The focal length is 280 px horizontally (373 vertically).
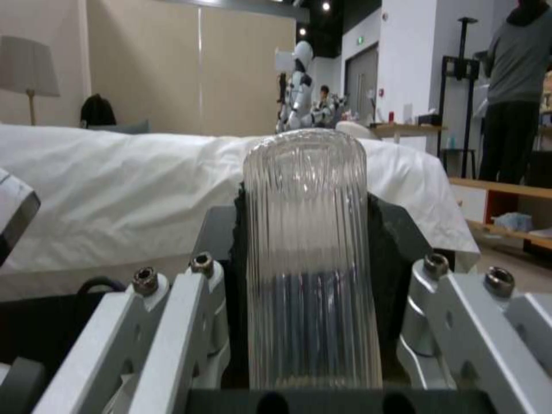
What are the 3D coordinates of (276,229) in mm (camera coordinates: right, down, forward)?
(0, 6, 111)

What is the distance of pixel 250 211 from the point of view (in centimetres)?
11.5

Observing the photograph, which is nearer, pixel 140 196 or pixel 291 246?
pixel 291 246

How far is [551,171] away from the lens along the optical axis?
173.8 centimetres

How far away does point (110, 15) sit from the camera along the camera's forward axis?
3.321 meters

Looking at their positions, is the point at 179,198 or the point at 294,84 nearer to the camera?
the point at 179,198

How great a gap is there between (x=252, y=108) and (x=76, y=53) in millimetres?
2053

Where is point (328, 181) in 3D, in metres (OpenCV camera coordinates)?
(0.020, -0.008, 0.110)

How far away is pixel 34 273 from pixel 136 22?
3.649 m

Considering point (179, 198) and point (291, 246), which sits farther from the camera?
point (179, 198)

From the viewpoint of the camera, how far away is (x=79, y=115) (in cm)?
321.7

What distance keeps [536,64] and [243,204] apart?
10.072 ft

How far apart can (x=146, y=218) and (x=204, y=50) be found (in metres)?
3.429

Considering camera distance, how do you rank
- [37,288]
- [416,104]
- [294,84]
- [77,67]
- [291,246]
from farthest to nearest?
[416,104] > [77,67] > [294,84] > [37,288] > [291,246]

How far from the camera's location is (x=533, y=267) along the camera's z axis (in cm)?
169.9

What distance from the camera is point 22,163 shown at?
18.52 inches

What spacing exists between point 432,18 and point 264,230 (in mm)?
4417

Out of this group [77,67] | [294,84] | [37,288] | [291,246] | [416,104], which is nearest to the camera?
[291,246]

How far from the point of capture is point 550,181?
5.707 feet

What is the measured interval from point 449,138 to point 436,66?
72.9 cm

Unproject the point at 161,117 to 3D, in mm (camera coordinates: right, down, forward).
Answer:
(-1437, -859, 3469)

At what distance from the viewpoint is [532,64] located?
2.220 meters

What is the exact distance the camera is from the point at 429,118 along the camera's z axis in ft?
9.167
